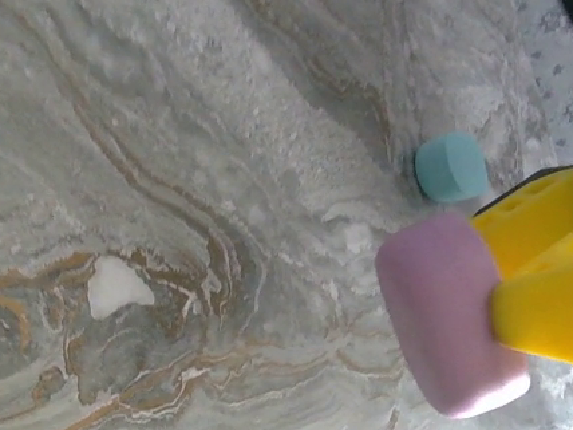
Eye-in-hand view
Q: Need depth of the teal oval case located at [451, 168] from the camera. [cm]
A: The depth of the teal oval case located at [451, 168] is 30.5 cm.
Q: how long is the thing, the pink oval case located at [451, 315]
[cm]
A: Taking its longest dimension, the pink oval case located at [451, 315] measures about 5.4 cm.
